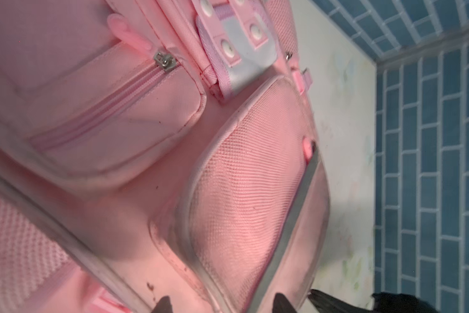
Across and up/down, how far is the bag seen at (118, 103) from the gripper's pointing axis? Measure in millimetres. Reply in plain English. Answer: The alignment correction needed for the bag seen at (118, 103) in the end effector's frame is 61 millimetres left and 69 millimetres up.
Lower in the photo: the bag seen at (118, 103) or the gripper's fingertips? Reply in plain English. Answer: In the photo, the gripper's fingertips appear lower than the bag seen at (118, 103).
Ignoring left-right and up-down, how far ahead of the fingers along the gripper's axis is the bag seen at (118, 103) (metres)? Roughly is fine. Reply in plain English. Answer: The forward offset of the bag seen at (118, 103) from the gripper's fingertips along the gripper's axis is 0.08 metres.
